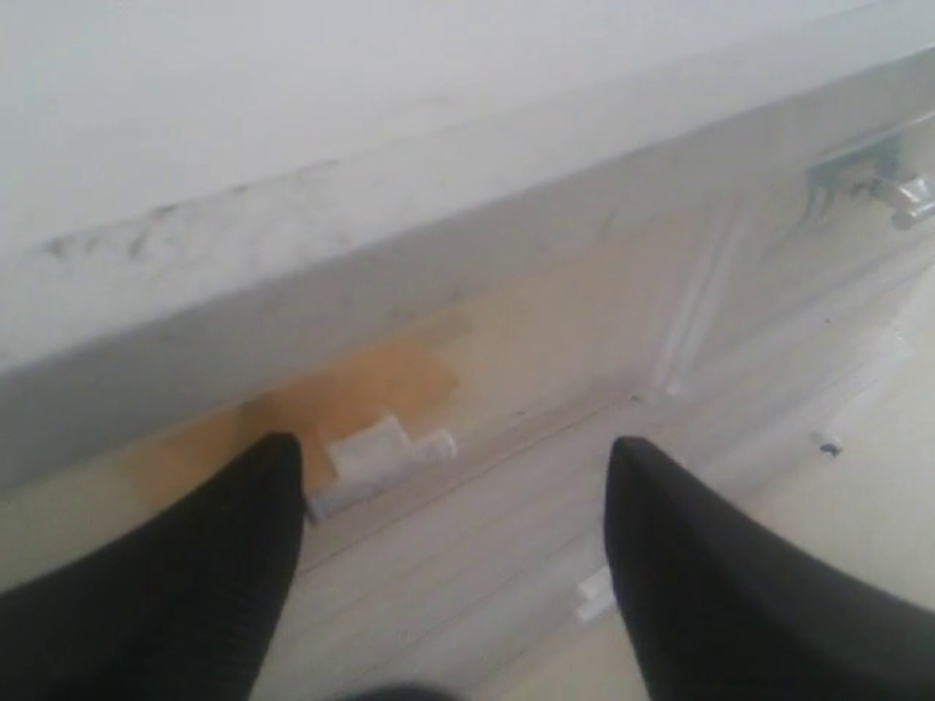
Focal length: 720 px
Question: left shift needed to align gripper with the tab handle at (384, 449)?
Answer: yes

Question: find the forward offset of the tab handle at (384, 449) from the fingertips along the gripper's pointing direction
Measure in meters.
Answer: approximately 0.017 m

